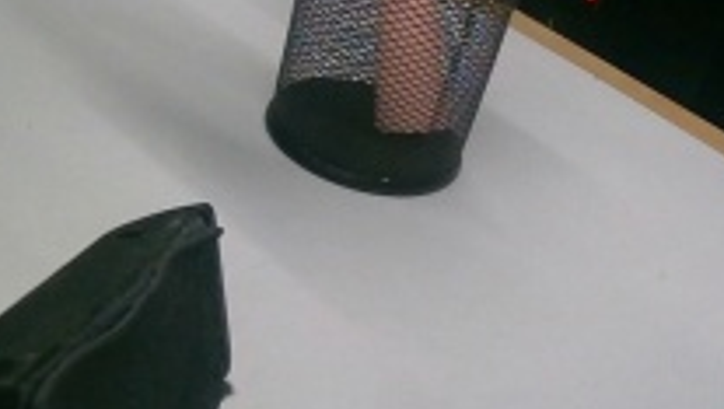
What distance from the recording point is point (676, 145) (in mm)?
414

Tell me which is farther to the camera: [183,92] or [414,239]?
[183,92]

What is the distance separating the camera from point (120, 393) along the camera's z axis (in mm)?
68

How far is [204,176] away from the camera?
27.9 cm

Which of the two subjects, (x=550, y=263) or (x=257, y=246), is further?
(x=550, y=263)

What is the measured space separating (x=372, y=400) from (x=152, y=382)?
5.72 inches

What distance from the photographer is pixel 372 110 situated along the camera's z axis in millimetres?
279

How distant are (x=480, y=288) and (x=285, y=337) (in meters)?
0.07

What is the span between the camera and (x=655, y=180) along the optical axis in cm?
37.0

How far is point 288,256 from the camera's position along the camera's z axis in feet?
0.83

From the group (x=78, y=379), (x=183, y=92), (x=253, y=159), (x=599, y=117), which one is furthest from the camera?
(x=599, y=117)

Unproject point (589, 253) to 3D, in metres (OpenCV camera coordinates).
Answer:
(0.092, 0.020, 0.299)

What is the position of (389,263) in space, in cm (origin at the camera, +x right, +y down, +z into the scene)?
(1.1, 2.0, 26.4)

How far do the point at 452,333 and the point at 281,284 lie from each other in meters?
0.06

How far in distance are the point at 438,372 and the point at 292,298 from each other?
1.96 inches

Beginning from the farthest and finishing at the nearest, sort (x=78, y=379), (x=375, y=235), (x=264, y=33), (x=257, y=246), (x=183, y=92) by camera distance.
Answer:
(x=264, y=33) → (x=183, y=92) → (x=375, y=235) → (x=257, y=246) → (x=78, y=379)

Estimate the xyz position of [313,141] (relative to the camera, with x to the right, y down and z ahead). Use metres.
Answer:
(-0.017, -0.024, 0.293)

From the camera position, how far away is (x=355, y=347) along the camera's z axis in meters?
0.23

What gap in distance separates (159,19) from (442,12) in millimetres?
167

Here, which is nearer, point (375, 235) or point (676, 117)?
point (375, 235)

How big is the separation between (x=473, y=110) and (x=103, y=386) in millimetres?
246

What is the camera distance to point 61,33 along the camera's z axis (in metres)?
0.34

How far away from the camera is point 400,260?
0.27 m
